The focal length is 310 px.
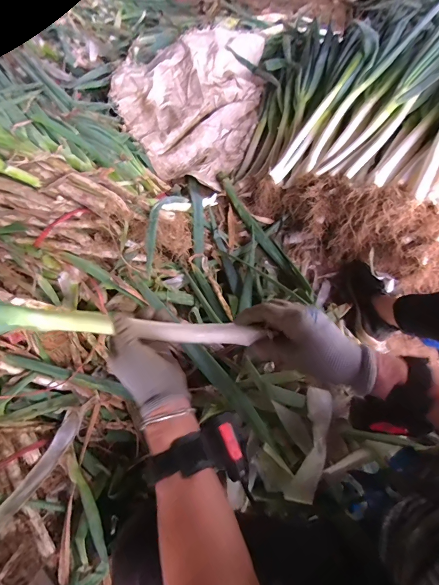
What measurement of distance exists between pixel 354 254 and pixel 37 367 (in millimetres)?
847

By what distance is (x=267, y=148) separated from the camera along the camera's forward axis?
1067mm

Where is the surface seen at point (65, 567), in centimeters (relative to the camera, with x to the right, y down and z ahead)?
(-29.7, 53.2, 59.5)

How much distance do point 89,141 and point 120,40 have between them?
2.872 feet

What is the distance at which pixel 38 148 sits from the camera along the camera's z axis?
0.73 m

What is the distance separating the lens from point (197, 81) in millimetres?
1173

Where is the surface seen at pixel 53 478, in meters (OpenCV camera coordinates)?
(-0.352, 0.393, 0.652)

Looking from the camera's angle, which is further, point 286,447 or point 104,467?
point 104,467

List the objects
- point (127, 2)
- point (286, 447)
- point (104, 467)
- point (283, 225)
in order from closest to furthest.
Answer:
point (286, 447)
point (104, 467)
point (283, 225)
point (127, 2)

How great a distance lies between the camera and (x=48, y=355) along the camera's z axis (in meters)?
0.70

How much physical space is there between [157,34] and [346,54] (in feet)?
2.72

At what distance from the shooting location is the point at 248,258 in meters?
0.87

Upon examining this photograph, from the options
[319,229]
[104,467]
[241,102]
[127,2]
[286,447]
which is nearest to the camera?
[286,447]

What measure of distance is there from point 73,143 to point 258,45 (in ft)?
3.31

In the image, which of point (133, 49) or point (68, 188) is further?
point (133, 49)

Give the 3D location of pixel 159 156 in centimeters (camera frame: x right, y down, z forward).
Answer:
(-20.6, -46.3, 105.2)

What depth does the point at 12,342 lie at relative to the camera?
0.67 m

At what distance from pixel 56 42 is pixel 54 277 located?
117.9cm

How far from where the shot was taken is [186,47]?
1.19 metres

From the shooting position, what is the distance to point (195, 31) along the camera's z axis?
120.9 cm

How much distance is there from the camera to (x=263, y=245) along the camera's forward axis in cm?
93.4

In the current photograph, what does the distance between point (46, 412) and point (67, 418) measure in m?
0.05

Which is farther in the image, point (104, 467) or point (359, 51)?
point (359, 51)
